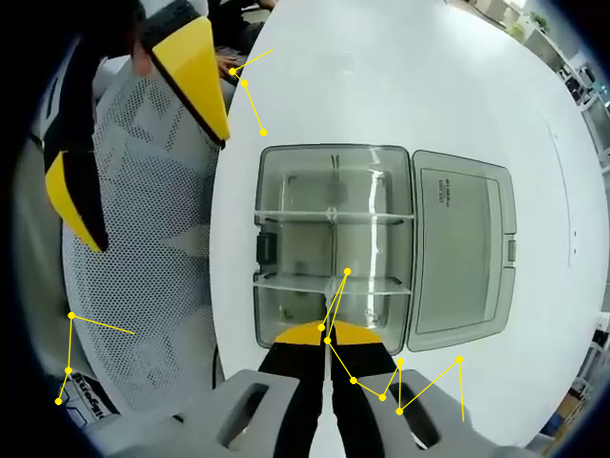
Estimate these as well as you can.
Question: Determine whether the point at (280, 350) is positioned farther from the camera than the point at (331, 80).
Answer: no

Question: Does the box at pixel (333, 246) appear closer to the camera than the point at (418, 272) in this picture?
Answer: no

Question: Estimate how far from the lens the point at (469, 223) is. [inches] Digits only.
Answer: 5.7

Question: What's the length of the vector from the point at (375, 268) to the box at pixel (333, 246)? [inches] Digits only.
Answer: 1.7

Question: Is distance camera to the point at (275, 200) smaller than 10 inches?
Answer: yes

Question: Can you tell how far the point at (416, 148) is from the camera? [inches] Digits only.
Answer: 7.1

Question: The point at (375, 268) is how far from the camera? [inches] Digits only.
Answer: 7.0

